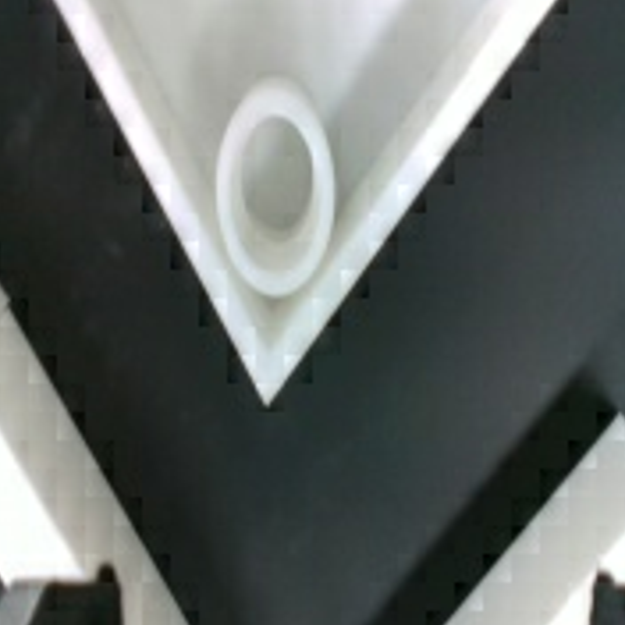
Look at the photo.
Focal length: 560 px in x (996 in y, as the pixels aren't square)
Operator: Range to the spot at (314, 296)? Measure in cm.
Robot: 16.1
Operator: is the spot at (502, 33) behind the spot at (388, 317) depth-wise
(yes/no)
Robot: No.
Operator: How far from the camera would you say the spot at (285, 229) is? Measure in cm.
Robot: 18.4
